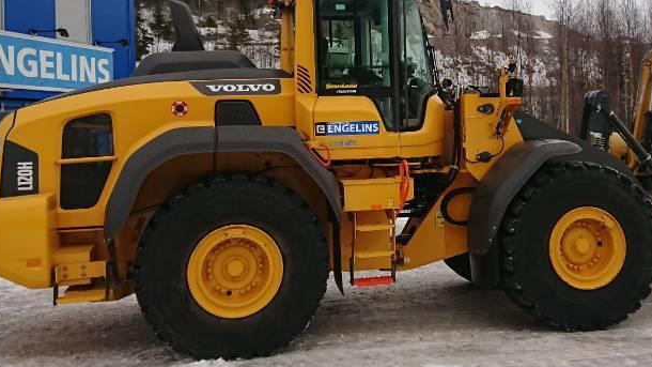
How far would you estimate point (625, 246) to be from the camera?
16.3 ft

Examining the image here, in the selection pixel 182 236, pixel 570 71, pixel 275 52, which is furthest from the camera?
pixel 570 71

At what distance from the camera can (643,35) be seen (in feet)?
85.9

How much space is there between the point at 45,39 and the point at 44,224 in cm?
719

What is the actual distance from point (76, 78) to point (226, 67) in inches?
282

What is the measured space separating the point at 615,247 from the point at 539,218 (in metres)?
0.67

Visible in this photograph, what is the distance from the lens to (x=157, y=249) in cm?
465

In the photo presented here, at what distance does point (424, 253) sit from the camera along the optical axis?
17.7 feet

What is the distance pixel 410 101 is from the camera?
16.9 ft

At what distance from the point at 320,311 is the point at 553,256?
2137mm

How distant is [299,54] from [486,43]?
67.1ft

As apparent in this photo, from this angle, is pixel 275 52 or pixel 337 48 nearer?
pixel 337 48

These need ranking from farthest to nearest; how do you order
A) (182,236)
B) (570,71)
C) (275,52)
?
(570,71) > (275,52) > (182,236)

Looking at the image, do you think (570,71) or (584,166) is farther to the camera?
(570,71)

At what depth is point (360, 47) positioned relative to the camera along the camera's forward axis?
198 inches

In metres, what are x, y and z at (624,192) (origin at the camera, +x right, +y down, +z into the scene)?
(2.34, 0.07, 4.98)

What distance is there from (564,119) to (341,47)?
20346 millimetres

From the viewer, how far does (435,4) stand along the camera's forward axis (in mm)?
5111

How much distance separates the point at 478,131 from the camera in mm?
5285

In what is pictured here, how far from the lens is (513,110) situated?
5.27 metres

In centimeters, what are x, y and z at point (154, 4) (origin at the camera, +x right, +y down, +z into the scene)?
(-1186, -1248, 4705)

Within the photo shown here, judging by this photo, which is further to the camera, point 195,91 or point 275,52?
point 275,52

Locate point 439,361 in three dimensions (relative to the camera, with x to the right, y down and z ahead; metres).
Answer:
(0.77, 1.19, 4.50)
